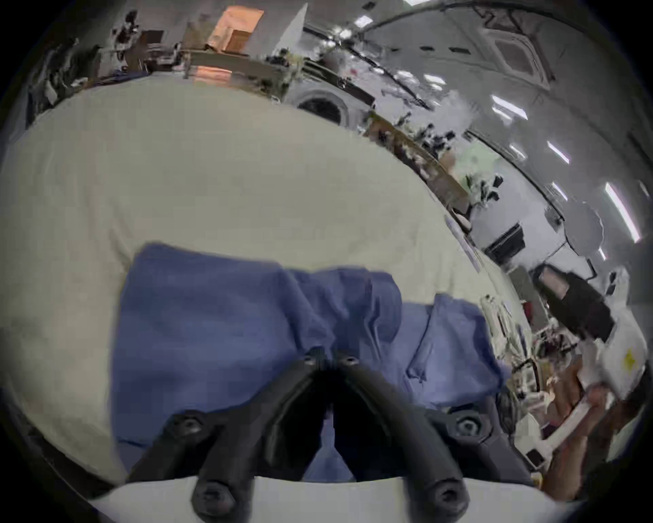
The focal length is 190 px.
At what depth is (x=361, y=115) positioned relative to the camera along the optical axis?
1.13 meters

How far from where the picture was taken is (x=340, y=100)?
1031 millimetres

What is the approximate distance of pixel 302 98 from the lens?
100.0 centimetres
